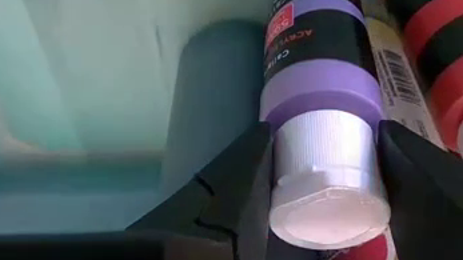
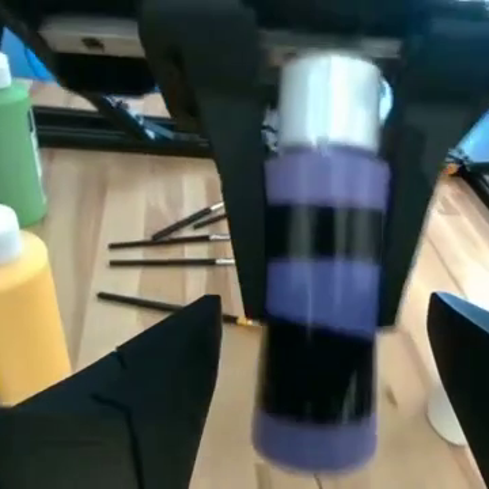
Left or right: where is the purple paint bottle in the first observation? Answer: right
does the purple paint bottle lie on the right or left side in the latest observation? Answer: right
